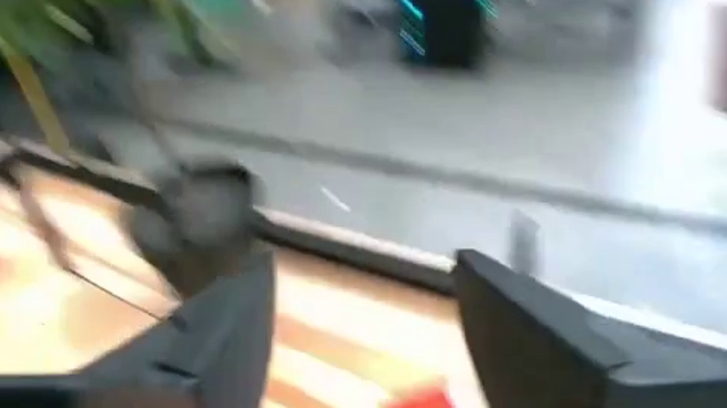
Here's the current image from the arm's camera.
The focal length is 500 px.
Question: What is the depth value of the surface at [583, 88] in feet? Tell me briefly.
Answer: 8.0 ft from the camera.

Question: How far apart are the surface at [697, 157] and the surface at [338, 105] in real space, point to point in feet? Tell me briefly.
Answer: Roughly 5.1 ft.

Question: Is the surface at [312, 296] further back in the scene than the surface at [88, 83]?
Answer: No

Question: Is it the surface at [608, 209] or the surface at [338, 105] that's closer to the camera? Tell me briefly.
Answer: Should be the surface at [608, 209].

